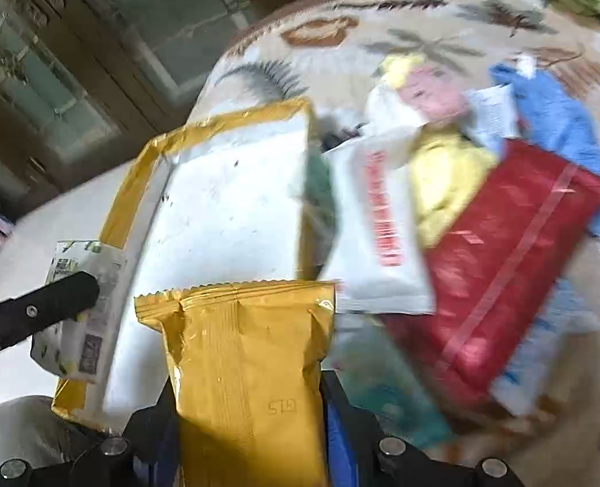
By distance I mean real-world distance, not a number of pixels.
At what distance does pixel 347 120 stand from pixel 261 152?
0.087 m

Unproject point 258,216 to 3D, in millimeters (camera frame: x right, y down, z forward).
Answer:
(-33, -22, 284)

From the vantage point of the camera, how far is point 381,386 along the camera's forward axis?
16.2 cm

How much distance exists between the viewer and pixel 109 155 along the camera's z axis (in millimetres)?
1481

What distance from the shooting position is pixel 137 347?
0.251 m

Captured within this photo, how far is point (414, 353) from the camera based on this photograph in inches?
6.83

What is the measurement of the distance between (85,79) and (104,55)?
158mm

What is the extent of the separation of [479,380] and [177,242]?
0.259 metres

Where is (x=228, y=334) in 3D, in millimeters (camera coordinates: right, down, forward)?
(-20, 26, 98)

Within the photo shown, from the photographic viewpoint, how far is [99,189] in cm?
149.2

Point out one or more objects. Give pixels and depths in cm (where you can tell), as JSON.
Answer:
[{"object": "red bag", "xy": [504, 267], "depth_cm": 16.2}, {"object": "yellow foil pack", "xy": [252, 388], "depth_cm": 9.1}, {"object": "blue towel", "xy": [550, 112]}]

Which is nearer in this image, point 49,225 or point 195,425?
point 195,425

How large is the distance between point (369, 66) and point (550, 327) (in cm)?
32.8

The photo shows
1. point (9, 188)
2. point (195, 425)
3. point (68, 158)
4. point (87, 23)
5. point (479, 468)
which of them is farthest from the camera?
point (9, 188)

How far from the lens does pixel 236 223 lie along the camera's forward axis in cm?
28.8

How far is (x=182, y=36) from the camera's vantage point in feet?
3.416

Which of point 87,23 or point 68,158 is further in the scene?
point 68,158

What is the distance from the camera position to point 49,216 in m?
1.643
